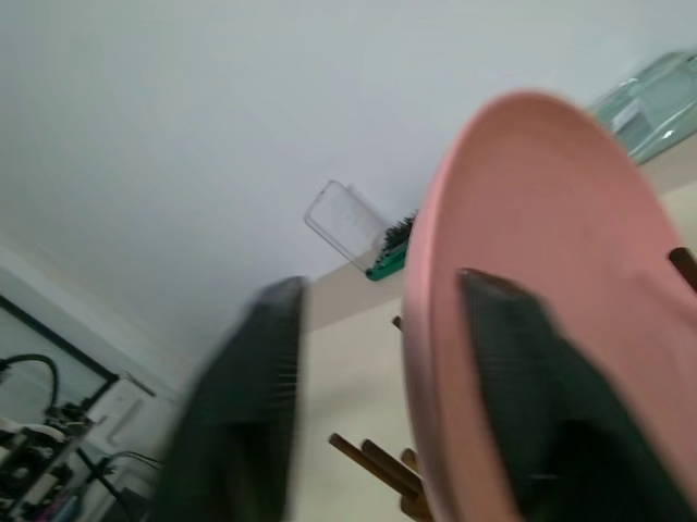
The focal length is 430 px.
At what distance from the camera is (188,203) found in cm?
95.0

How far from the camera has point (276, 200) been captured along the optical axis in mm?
850

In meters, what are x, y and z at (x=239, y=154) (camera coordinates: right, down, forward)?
(-0.198, -0.197, 0.811)

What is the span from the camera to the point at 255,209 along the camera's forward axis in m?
0.886

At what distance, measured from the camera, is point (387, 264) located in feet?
2.249

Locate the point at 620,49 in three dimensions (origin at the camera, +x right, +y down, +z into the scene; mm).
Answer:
(309, -233, 468)

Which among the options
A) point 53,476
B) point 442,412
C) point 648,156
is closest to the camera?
point 442,412

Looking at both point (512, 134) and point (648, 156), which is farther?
point (648, 156)

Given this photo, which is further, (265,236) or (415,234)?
(265,236)

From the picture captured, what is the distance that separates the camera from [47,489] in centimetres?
28.2

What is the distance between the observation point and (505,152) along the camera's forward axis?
0.451ft

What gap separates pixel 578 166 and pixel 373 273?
0.565 meters

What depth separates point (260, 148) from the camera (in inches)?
30.92

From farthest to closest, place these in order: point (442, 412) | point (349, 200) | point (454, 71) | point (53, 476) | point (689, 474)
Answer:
point (349, 200) > point (454, 71) > point (53, 476) > point (689, 474) > point (442, 412)

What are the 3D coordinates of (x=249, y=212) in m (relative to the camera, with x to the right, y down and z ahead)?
(-0.196, -0.096, 0.896)

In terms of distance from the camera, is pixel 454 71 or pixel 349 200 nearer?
pixel 454 71

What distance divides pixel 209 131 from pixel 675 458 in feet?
2.674

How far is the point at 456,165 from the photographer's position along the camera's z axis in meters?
0.114

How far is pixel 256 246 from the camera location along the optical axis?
96.3 centimetres

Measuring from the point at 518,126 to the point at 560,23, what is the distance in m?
0.442

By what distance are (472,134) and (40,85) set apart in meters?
1.064
